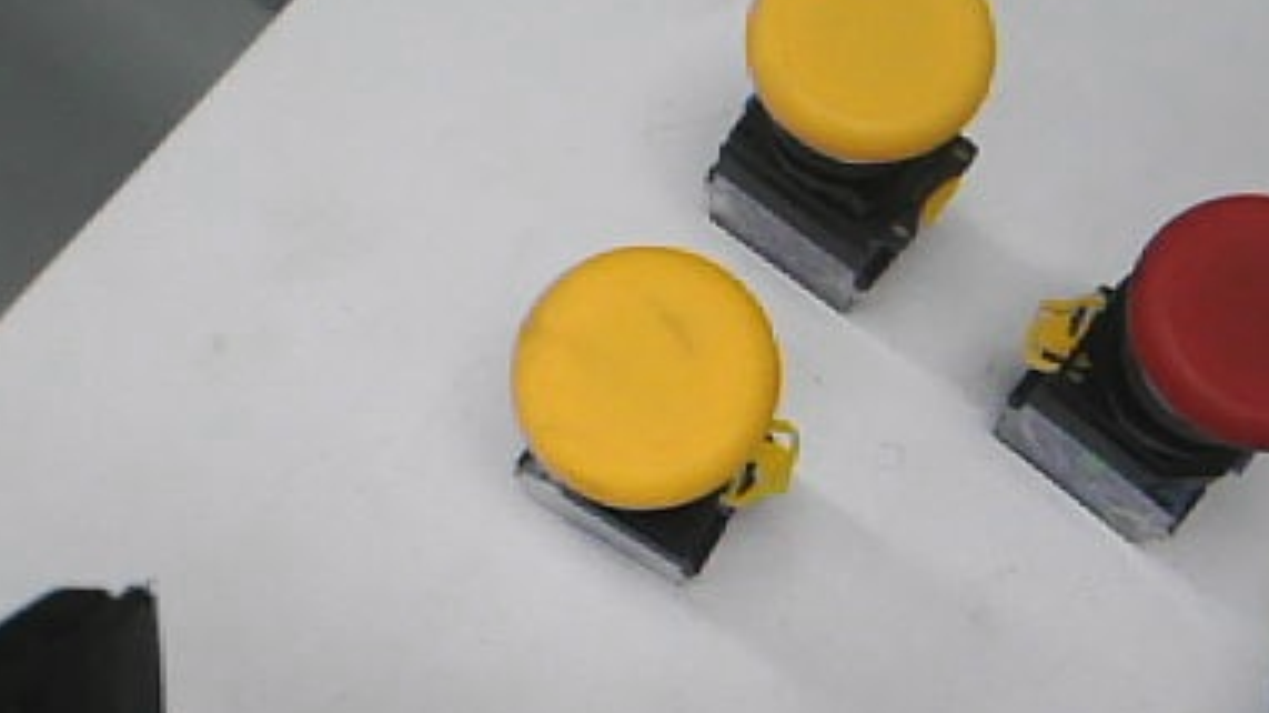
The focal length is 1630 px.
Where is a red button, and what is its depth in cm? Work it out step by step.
Location: (1257, 301)
Endpoints: (1262, 198), (1262, 448)
Apparent span = 448 - 198 = 250 px
Actual span: about 3.7 cm
Depth = focal length * actual span / apparent span = 1630 * 3.7 / 250 = 24.1 cm
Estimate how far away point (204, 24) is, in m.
1.161
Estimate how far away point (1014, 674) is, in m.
0.290
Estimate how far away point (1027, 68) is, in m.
0.328
